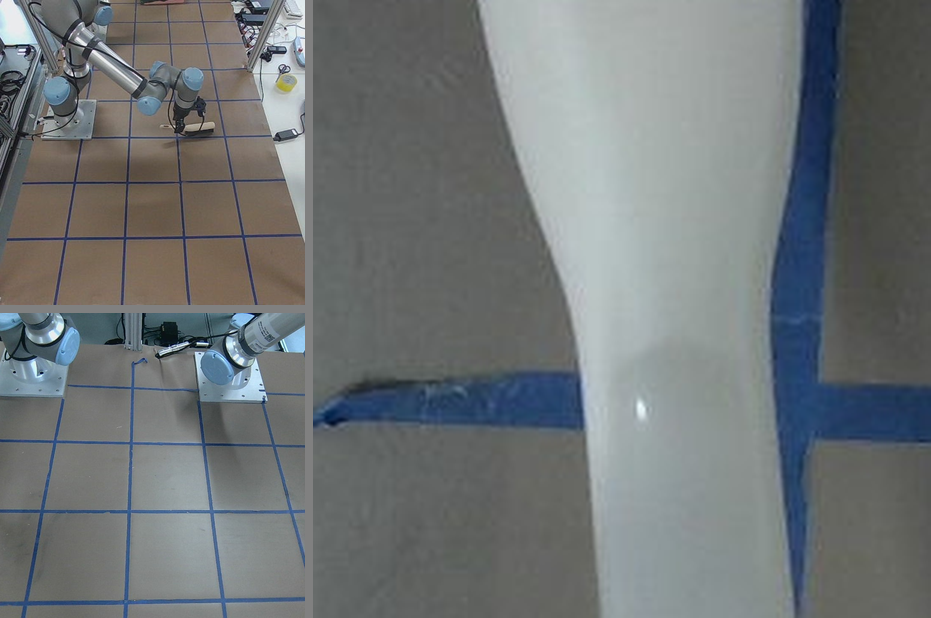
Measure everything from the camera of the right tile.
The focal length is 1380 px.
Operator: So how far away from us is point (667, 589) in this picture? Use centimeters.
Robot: Roughly 16.1 cm.
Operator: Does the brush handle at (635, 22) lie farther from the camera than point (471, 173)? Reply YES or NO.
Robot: NO
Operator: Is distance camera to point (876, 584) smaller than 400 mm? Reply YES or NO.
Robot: YES
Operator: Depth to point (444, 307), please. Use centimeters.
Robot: 22.0 cm or so.
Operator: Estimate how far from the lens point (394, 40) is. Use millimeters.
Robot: Somewhere near 209 mm.
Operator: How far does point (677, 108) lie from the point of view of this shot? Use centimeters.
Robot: 15.7 cm or so.
